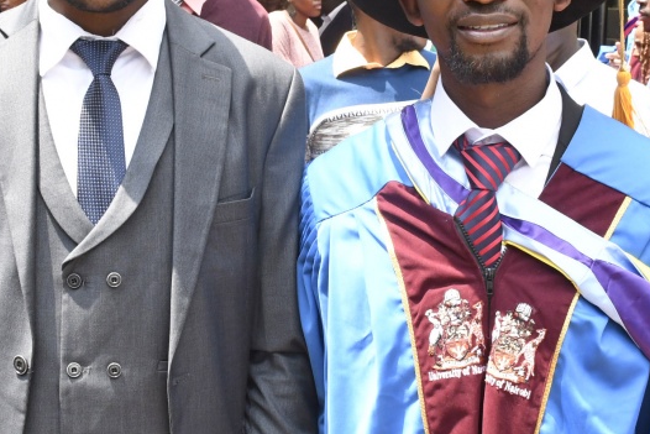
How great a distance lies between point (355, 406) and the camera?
2.29 meters

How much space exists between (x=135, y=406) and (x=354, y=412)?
416 millimetres

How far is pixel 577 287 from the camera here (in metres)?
2.26

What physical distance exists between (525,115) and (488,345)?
489 mm

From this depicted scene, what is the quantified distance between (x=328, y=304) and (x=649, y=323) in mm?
610

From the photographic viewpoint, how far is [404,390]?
2277 mm

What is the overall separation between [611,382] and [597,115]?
59cm

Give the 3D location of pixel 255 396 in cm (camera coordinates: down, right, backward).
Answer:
(36, -14, -237)

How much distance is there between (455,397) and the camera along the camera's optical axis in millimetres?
2264

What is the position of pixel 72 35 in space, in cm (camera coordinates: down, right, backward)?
(-36, -50, -233)

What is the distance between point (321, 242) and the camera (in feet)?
7.90

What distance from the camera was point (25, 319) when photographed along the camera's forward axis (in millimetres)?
2199

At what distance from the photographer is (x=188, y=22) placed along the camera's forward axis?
8.08ft

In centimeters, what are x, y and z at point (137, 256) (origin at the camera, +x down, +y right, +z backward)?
(7, -35, -223)

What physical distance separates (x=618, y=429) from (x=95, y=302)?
0.98 meters

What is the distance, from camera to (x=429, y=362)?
7.46 feet

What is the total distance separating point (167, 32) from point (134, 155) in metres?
0.30

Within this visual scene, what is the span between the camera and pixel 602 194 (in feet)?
7.68
